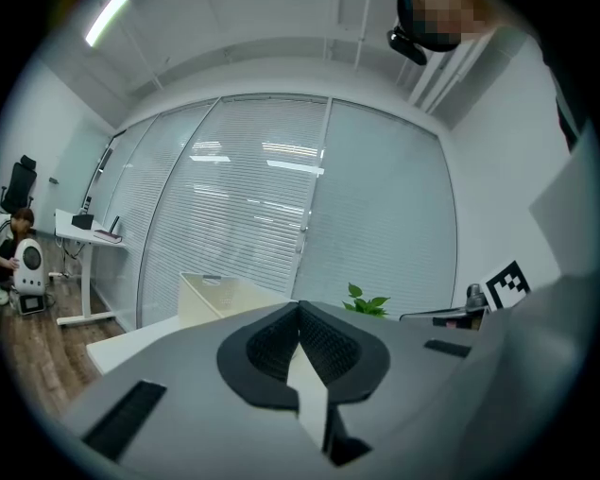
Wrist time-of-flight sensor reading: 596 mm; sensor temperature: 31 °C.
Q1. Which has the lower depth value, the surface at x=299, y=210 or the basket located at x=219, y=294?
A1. the basket located at x=219, y=294

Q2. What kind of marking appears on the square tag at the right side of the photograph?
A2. A black-and-white blocky pattern

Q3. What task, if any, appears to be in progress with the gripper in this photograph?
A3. The specific task is unclear, as the gripper does not appear to be clearly holding any object.

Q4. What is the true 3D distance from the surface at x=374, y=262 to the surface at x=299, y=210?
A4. 49.4cm

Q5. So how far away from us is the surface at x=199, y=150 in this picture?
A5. 84.0cm

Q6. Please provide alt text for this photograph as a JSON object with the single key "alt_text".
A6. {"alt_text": "Fisheye view from a gripper in a white-walled office with glass partitions, blinds and a wooden-look floor."}

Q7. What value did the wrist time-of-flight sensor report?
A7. The wrist time-of-flight sensor reported a value of 596 mm.

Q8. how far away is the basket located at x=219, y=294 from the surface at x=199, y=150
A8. 106.6cm

